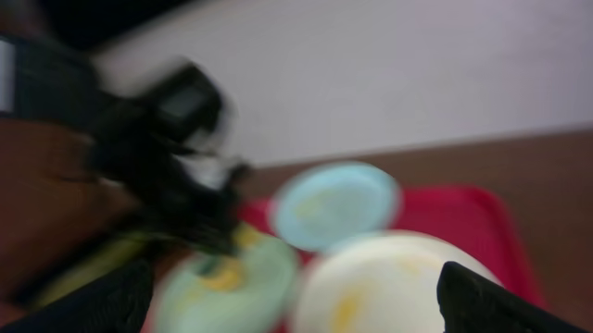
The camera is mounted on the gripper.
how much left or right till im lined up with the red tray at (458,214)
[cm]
Right 20cm.

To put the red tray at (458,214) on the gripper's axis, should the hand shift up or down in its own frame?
Down.

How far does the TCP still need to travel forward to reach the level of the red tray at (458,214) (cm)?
24cm.

